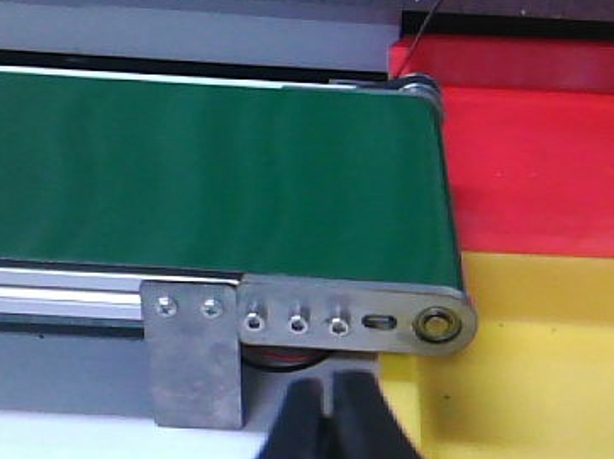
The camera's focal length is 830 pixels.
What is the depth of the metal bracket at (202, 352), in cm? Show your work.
Actual size ≈ 3.3 cm
Edge pixels: (149, 357), (238, 350)
Size in pixels = √((238 - 149)² + (357 - 350)²) = 89 px
Depth = focal length · actual size / size in pixels = 830 · 3.3 / 89 = 30.8 cm
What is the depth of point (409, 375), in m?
0.298
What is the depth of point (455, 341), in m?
0.286
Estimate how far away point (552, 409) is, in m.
0.326
